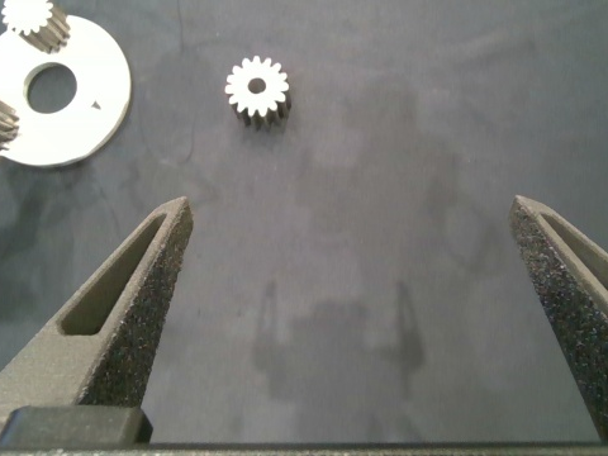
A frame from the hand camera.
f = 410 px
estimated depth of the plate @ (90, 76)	36.5 centimeters
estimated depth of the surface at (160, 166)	35.2 centimeters
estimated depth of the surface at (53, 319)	8.0 centimeters
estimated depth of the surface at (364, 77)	35.4 centimeters
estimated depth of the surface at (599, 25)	35.0 centimeters
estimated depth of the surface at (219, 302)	33.1 centimeters
